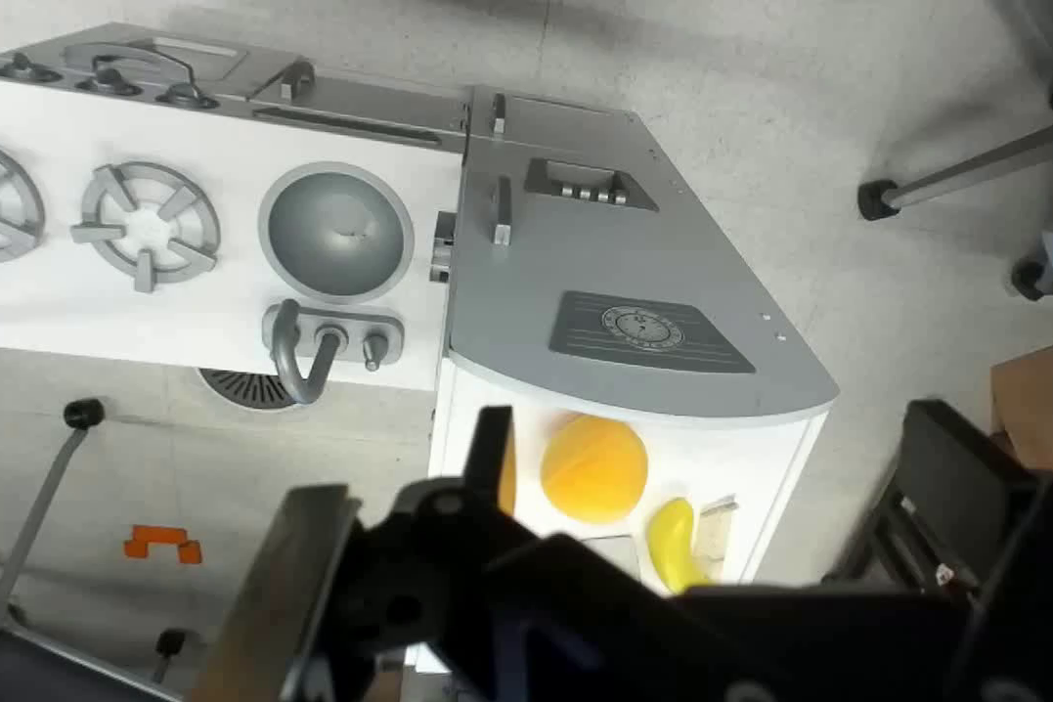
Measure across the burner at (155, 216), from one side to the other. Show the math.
Real size ≈ 10.7 cm
Opposite edges: (115, 267), (186, 178)
Apparent size = sqrt((186 - 115)^2 + (267 - 178)^2) = 114 px
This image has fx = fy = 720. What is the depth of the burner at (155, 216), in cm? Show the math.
Distance = focal length * real size / apparent size = 720 * 10.7 / 114 = 67.6 cm
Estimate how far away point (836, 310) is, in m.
1.43
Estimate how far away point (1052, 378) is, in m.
1.58
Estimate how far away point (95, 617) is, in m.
1.70
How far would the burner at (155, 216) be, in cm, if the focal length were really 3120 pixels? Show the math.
Distance = focal length * real size / apparent size = 3120 * 10.7 / 114 = 292.8 cm
